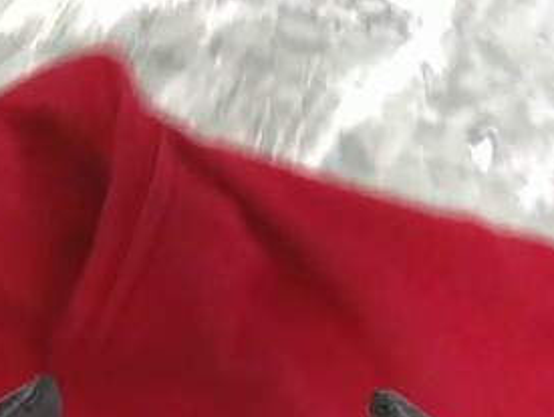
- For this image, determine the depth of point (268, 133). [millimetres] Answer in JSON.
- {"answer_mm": 243}
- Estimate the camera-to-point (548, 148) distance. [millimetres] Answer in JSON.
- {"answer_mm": 285}
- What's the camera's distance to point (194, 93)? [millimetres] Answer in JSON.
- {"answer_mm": 233}
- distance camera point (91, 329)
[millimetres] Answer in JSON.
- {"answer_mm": 220}
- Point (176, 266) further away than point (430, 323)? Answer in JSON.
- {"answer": false}
